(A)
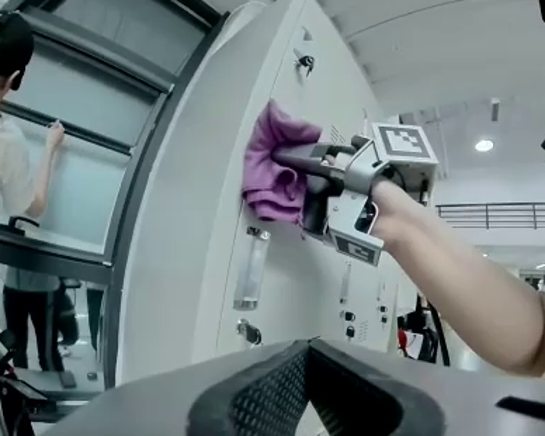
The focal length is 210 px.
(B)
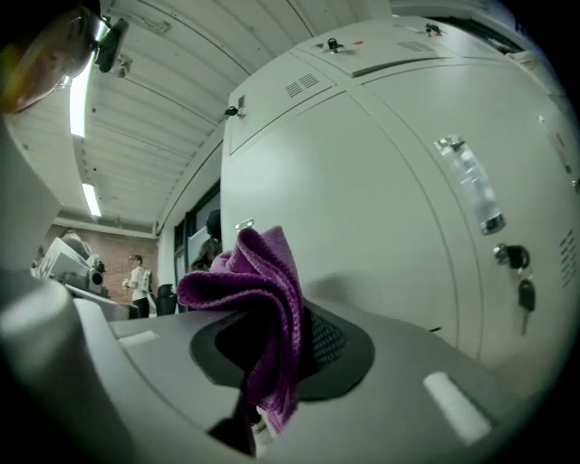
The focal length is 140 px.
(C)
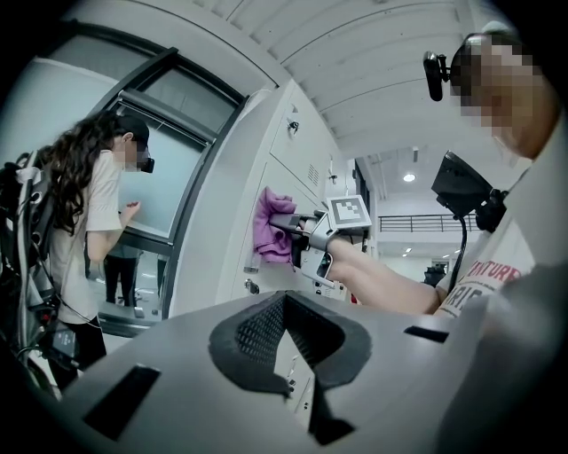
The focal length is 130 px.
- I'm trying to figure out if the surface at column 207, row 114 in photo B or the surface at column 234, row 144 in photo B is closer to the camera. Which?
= surface at column 234, row 144 in photo B
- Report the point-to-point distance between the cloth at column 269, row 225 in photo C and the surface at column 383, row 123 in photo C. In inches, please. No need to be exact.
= 82
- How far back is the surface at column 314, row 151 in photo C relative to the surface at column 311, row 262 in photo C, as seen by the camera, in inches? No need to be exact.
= 11
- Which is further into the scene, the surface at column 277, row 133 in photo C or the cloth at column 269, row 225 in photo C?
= surface at column 277, row 133 in photo C
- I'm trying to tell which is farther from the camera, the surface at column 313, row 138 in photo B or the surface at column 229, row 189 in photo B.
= surface at column 229, row 189 in photo B
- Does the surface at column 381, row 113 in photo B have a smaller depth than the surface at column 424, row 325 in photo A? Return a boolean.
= true
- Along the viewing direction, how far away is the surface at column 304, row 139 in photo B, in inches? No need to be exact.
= 7
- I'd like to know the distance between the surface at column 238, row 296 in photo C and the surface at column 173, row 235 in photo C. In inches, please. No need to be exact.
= 30
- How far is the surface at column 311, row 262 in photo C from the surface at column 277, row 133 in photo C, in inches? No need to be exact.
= 14
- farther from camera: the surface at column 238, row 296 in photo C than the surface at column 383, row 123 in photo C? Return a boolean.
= false
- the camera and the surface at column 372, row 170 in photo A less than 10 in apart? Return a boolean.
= true
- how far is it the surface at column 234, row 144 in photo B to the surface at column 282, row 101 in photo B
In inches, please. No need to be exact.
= 6
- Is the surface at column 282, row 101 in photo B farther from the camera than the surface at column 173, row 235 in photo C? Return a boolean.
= false
